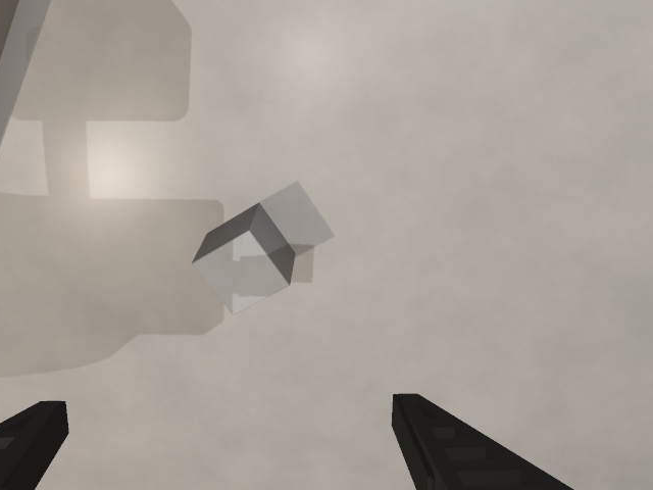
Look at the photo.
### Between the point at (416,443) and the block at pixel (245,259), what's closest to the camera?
the point at (416,443)

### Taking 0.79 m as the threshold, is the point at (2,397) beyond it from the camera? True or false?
false

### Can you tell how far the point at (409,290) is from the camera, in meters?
0.389 m

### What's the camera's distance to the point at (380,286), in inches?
15.3 in

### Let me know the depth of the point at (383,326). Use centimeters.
40.3 cm

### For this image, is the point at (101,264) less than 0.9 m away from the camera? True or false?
true

